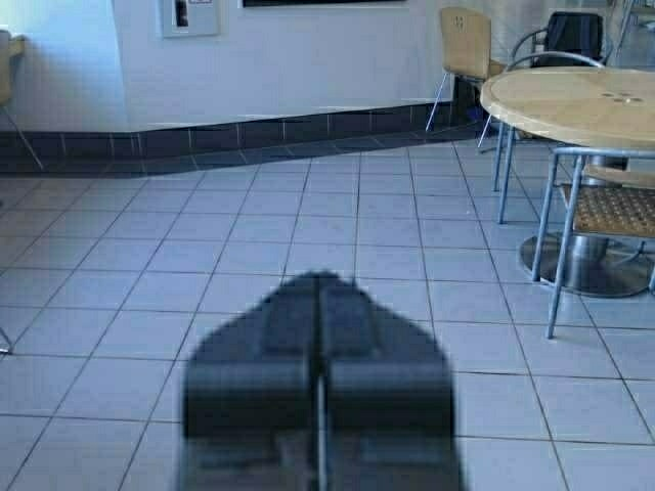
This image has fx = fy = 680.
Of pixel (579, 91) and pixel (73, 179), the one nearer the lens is pixel (579, 91).
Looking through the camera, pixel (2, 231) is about 2.7 metres away.
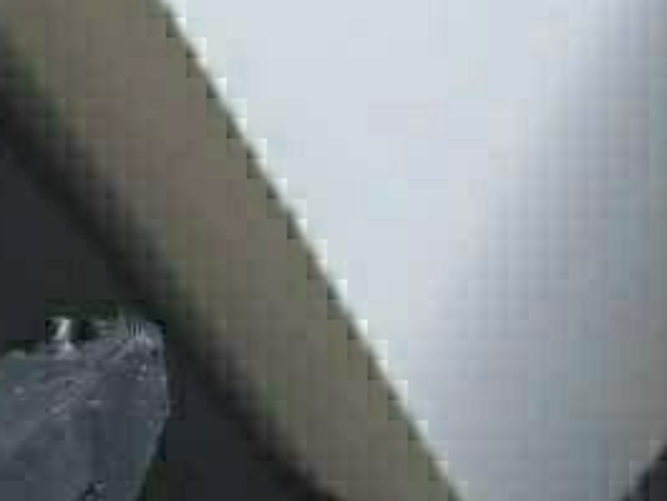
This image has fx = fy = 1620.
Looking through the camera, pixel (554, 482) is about 1.2 metres away.
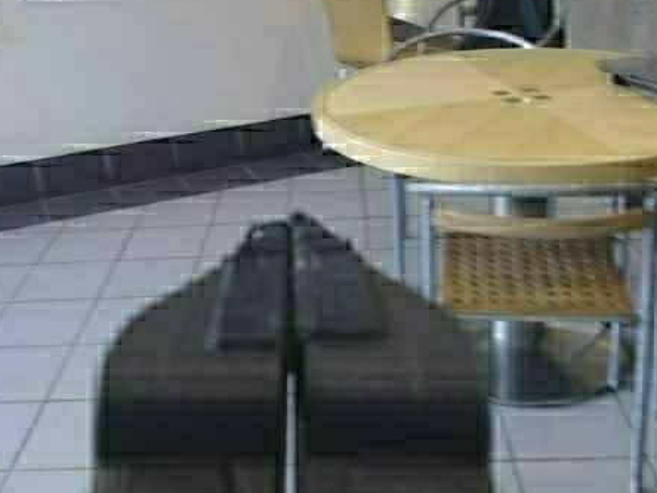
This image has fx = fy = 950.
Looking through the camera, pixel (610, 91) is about 2.0 metres away.
